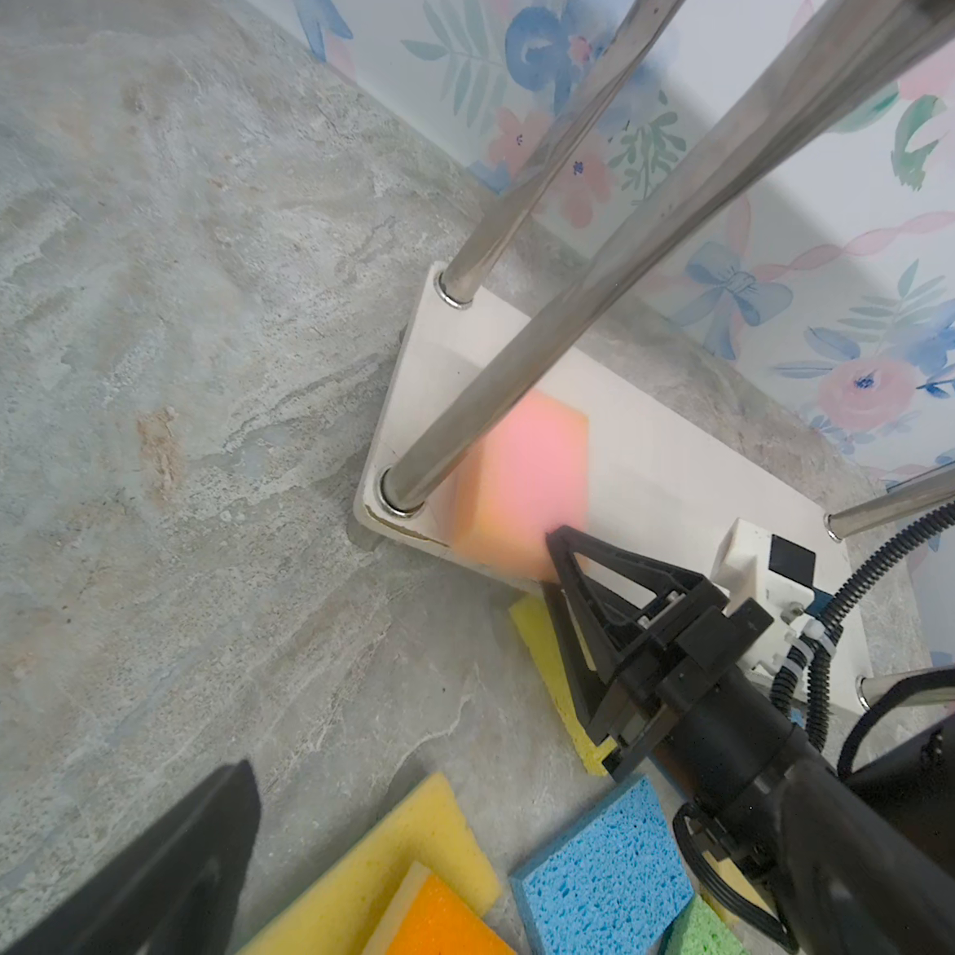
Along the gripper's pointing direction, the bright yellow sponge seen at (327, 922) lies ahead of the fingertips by 7.3 centimeters.
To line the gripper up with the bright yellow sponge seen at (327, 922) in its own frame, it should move 8.7 centimeters left and 19.3 centimeters down.
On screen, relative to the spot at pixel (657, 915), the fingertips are higher.
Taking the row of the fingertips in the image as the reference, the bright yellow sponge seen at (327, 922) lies below it.
